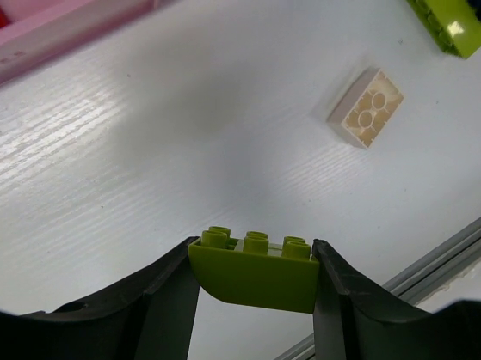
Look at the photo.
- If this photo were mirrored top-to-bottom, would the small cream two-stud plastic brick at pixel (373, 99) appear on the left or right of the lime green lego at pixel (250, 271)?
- Right.
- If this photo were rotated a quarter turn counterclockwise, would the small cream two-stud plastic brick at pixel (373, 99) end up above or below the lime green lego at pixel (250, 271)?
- Above.
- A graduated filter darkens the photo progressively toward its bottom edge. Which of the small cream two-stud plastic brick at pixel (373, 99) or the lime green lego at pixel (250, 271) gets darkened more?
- The lime green lego.
